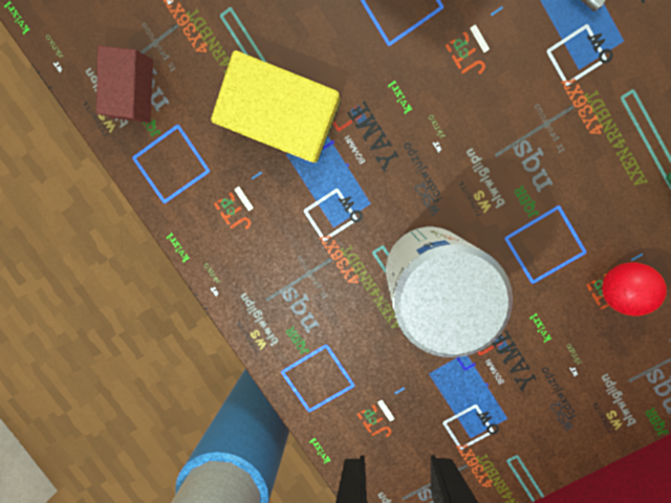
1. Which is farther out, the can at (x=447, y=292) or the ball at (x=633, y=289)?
The ball is more distant.
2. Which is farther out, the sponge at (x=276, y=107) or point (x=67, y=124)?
Point (x=67, y=124) is more distant.
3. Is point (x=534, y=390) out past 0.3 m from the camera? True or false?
True
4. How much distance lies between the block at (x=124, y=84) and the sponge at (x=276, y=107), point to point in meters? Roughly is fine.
Roughly 0.12 m.
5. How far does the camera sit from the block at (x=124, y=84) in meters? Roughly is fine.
About 0.34 m.
